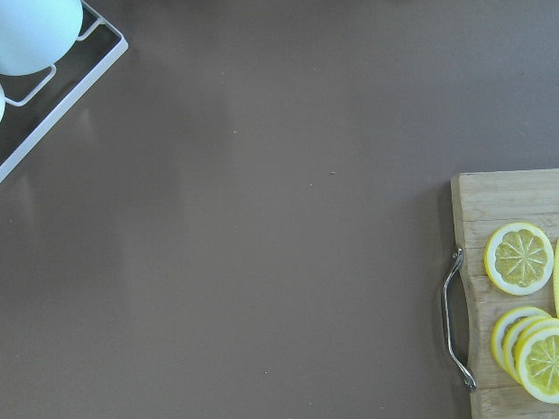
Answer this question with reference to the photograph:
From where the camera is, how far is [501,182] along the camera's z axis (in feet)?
1.15

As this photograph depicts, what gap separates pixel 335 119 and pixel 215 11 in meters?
0.14

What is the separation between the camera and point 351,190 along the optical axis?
1.178 ft

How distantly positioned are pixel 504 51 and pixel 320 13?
0.561 feet

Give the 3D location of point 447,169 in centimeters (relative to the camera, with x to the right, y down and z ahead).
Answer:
(14.7, -3.5, 36.6)

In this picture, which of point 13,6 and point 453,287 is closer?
point 13,6

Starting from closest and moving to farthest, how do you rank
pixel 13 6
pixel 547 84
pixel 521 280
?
pixel 13 6 < pixel 521 280 < pixel 547 84

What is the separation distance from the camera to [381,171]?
1.189 feet

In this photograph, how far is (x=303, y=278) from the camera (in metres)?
0.35

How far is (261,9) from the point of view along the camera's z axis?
37.0cm

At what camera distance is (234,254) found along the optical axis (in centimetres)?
34.7

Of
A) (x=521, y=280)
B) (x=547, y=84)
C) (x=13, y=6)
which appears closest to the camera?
(x=13, y=6)

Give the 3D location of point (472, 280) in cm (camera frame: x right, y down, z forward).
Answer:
(15.7, 5.8, 34.1)

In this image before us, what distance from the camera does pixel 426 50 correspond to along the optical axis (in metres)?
0.38

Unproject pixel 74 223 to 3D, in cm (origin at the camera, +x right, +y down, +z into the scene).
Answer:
(-16.7, 1.2, 34.1)

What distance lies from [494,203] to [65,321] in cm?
36.2

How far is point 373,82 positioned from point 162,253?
23.4 cm

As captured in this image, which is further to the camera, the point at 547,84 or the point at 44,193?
the point at 547,84

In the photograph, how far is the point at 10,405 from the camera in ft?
1.06

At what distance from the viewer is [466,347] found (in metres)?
0.35

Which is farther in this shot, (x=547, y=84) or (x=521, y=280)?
(x=547, y=84)

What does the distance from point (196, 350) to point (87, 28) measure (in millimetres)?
281

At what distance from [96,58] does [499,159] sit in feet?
1.17
